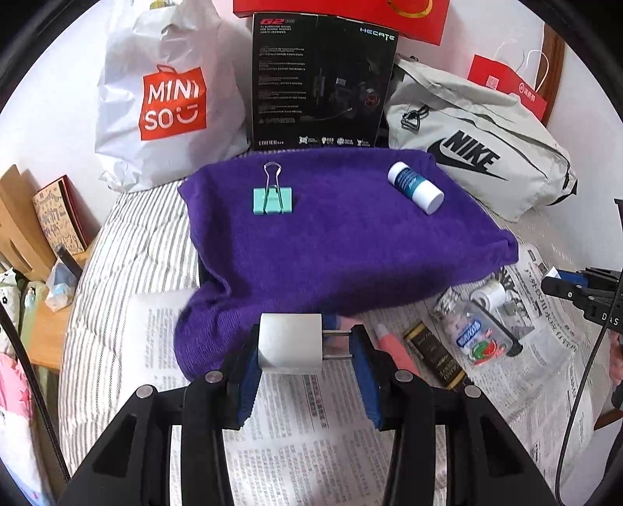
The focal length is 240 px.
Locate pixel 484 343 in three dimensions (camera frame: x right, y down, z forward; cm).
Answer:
(14.4, 6.0, 15.1)

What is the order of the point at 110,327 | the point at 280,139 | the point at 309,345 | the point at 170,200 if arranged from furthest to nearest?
the point at 280,139
the point at 170,200
the point at 110,327
the point at 309,345

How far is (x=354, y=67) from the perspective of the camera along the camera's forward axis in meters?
0.251

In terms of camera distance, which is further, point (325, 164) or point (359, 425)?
point (325, 164)

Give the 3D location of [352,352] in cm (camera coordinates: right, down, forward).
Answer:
(2.1, 3.9, 10.7)

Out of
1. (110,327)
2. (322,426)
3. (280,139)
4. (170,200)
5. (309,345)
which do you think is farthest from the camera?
(280,139)

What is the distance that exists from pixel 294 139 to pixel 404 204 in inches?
7.97

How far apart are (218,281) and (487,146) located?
0.416 metres

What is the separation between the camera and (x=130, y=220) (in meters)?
0.245

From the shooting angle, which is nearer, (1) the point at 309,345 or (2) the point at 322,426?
(1) the point at 309,345

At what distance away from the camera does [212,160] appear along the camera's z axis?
0.296m

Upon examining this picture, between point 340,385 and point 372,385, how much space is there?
0.096m

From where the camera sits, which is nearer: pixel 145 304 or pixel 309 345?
pixel 309 345

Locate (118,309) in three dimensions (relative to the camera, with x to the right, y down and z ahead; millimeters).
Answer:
(-183, 37, 175)

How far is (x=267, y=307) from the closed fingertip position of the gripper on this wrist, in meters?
0.035

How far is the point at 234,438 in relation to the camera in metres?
0.128

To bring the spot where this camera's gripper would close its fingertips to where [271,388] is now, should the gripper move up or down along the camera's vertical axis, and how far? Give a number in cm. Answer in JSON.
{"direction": "down", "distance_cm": 4.9}

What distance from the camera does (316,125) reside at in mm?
328

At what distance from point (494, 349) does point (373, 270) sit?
13.4 cm

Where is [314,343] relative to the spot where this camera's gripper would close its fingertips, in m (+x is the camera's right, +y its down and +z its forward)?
(0.003, -0.003, -0.031)

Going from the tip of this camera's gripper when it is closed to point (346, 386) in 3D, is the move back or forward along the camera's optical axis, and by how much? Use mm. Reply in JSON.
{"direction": "forward", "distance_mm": 27}

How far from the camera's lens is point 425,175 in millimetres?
317

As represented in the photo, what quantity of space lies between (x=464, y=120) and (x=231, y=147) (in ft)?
1.252

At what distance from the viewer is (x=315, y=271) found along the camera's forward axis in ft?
0.689

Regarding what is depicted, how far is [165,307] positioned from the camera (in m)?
0.179

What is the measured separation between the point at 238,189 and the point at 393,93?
301 mm

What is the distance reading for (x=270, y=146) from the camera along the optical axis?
1.136 feet
